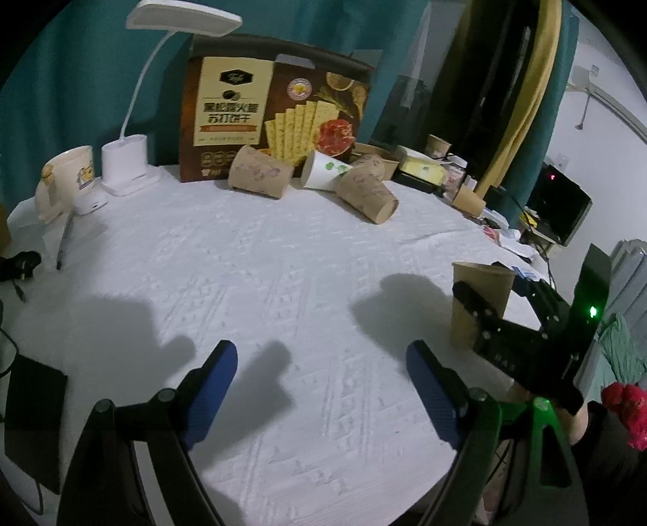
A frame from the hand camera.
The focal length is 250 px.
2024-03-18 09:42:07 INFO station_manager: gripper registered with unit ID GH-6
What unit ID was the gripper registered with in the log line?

The gripper was registered with unit ID GH-6.

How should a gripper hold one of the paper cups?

Gently, so it isn't crushed.

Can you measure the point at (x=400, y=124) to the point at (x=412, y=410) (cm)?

147.3 cm

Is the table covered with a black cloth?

No, the cloth on the table is white.

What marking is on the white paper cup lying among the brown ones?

It has a green print on its side.

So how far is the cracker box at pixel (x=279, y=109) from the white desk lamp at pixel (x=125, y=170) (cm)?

27.7 cm

